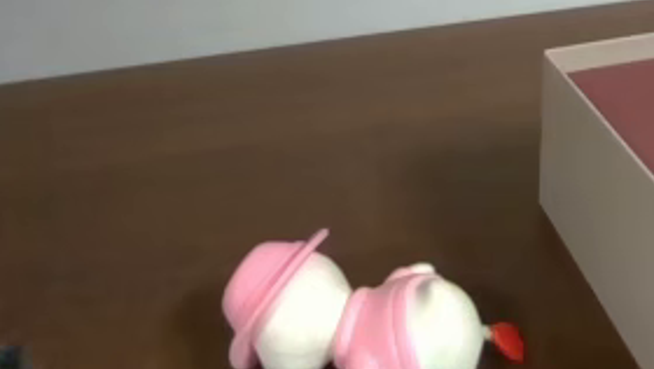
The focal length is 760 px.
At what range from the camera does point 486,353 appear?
327 millimetres

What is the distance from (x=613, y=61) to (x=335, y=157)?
0.182 metres

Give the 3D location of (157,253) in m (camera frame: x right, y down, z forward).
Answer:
(-0.088, 0.035, 0.419)

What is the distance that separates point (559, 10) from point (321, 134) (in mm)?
269

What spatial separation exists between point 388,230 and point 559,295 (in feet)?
0.327

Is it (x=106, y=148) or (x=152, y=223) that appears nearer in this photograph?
(x=152, y=223)

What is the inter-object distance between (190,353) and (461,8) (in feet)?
1.288

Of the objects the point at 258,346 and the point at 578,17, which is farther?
the point at 578,17

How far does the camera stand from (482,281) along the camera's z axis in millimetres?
366

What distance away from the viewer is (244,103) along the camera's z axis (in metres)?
0.551

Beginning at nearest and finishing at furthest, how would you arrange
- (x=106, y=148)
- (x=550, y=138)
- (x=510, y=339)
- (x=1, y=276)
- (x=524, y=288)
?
(x=510, y=339)
(x=524, y=288)
(x=550, y=138)
(x=1, y=276)
(x=106, y=148)

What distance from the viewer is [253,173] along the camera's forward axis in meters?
0.471

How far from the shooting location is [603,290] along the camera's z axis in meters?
0.338

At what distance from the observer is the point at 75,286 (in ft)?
1.331

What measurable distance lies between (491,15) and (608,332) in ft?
1.216

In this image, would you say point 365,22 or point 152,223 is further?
point 365,22

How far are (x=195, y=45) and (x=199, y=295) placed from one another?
0.297 m

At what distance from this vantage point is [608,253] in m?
0.326

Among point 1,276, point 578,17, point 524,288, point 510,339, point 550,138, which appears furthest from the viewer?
point 578,17

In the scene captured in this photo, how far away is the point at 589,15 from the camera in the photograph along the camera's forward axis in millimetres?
615

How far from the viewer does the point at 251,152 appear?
0.493 m

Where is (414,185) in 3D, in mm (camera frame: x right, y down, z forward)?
(52, 0, 440)

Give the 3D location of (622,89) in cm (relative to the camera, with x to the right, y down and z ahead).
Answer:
(15.2, -4.8, 37.3)
